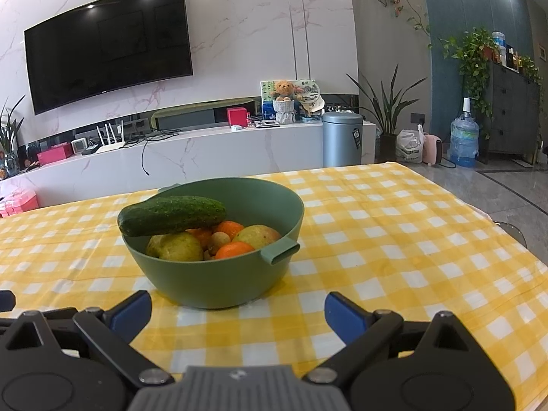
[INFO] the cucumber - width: 0.037 m.
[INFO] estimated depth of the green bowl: 0.238 m.
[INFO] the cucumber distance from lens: 0.276 m.
